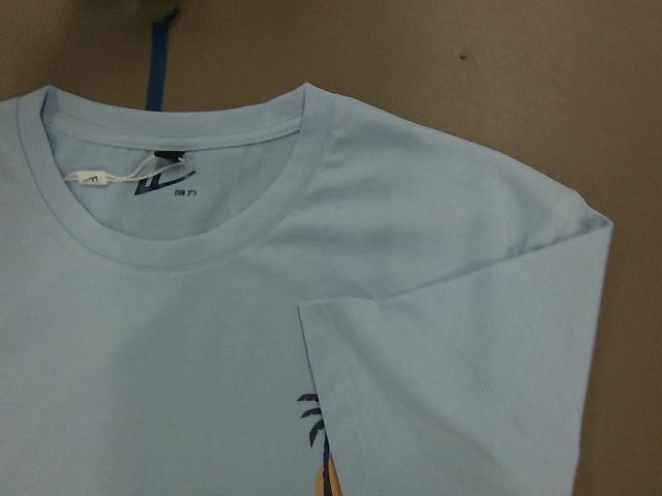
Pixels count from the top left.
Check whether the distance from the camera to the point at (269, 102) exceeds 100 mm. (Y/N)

Y

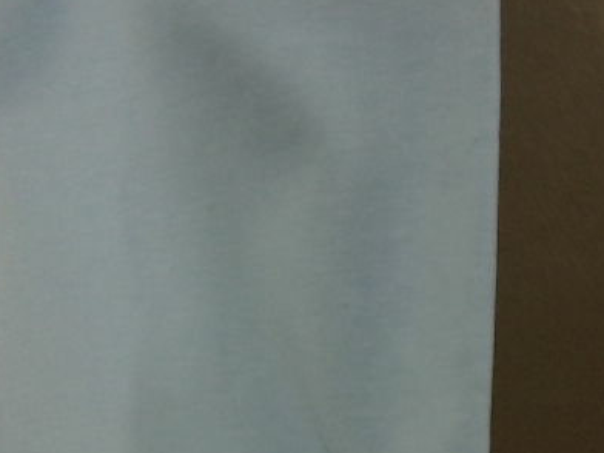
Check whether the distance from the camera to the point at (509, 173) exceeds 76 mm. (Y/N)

Y

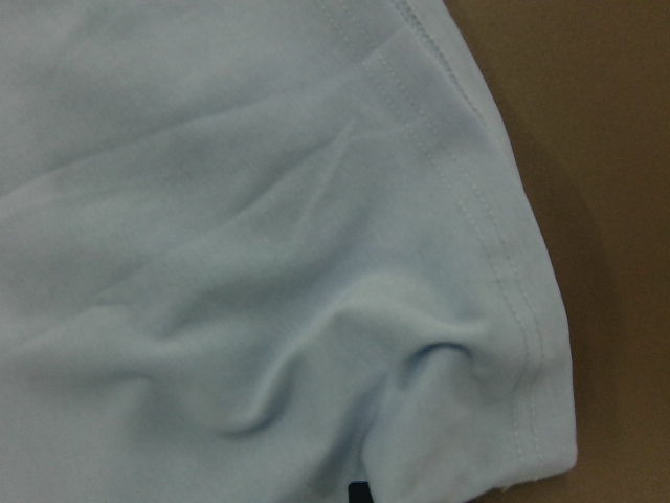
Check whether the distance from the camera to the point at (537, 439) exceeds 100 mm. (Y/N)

Y

